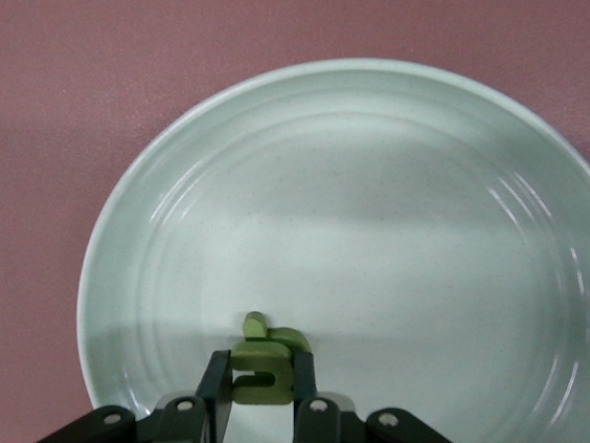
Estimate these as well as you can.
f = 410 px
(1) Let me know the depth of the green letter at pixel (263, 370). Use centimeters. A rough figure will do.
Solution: The depth is 15 centimeters.
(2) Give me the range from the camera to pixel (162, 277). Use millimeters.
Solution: Pixel (162, 277) sits about 163 millimeters away.
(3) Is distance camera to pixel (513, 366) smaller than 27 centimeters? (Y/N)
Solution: Y.
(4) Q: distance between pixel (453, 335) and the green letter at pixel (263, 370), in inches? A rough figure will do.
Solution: They're about 3 inches apart.
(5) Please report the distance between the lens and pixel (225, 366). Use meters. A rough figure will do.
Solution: Approximately 0.14 meters.
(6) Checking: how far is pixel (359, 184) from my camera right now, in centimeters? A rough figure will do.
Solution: That's 16 centimeters.
